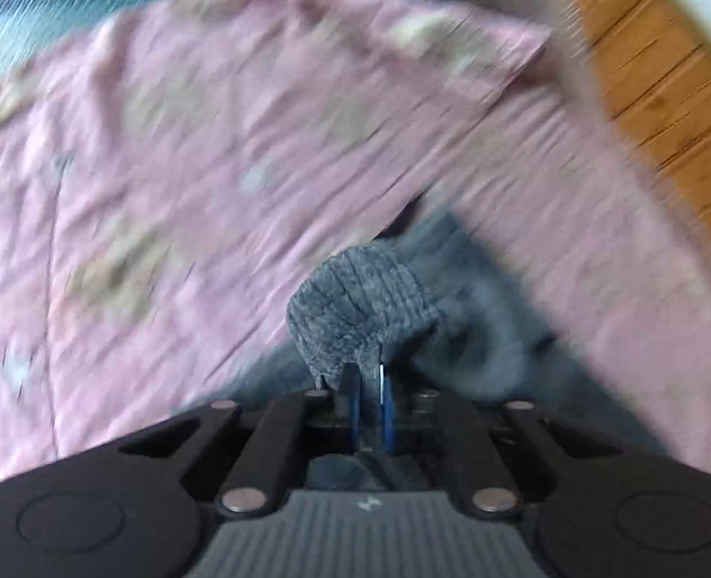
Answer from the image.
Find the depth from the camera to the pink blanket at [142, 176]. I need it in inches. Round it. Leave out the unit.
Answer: 8
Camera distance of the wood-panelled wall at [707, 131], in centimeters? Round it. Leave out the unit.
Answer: 36
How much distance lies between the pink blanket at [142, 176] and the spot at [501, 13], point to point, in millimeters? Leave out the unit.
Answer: 412
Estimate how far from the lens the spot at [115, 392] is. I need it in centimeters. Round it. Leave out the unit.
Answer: 17
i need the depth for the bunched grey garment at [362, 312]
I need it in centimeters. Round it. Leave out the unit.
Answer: 16
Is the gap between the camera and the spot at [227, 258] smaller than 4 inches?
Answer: No.
